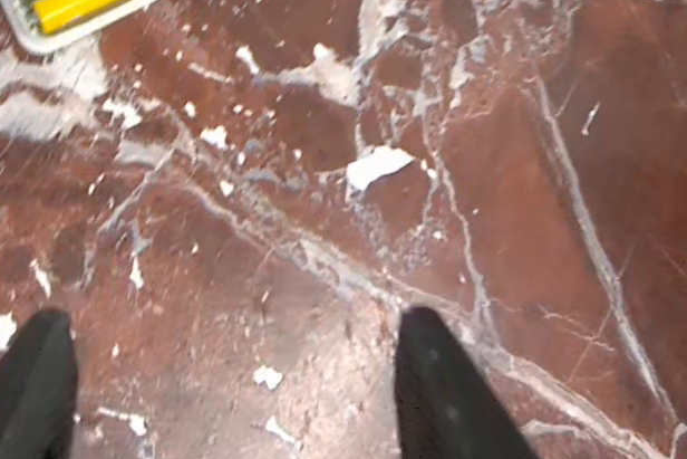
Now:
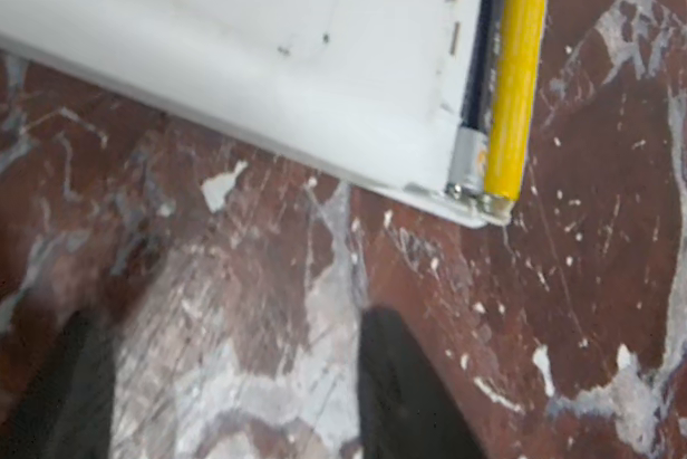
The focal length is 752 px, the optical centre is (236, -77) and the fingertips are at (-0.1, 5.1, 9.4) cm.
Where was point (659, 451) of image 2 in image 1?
[366, 105]
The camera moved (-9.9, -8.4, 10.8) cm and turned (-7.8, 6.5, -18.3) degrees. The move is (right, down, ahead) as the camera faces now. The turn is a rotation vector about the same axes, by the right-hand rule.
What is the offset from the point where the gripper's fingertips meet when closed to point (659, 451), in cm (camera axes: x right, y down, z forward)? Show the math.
In image 1: (366, 105)
Lens distortion: small
Corrected for the turn = (366, 105) rotated by (7.8, -6.5, 18.3) degrees = (233, 17)
Shift in y = 17 - 451 = -434 px
Pixels from centre = 17 - (-77) = 94 px
Depth = (focal length * move down - pixels from centre * move ahead) / shift = (752 * (-8.4) - 94 * 10.8) / (-434) = (-6316.8 - 1015.2) / (-434) = -7332 / (-434) = 16.9 cm
Right of the camera ≈ 9.5 cm
Down from the camera ≈ 11.1 cm
Offset = (right, down, depth) - fingertips = (9.5, 11.1, 16.9) - (-0.1, 5.1, 9.4) = (9.6, 6.0, 7.5) cm
Would closing now pinch that exact spot? no
